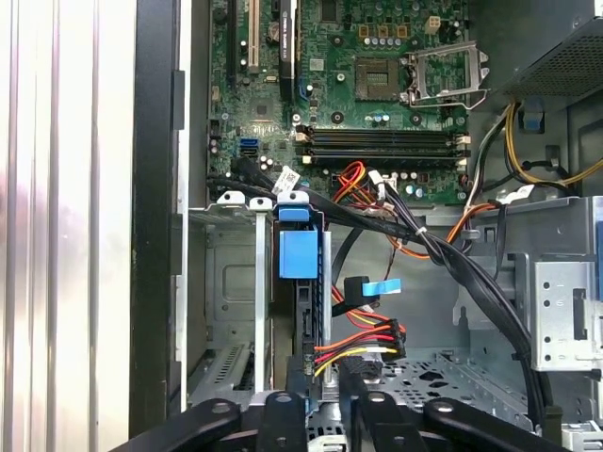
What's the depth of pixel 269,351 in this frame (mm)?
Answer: 210 mm
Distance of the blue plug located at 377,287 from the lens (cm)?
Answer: 18.7 cm
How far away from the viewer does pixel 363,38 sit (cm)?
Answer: 35.5 cm
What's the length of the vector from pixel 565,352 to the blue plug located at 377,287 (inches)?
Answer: 4.6 in
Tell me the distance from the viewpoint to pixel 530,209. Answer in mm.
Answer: 254 mm
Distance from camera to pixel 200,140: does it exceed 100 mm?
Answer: Yes
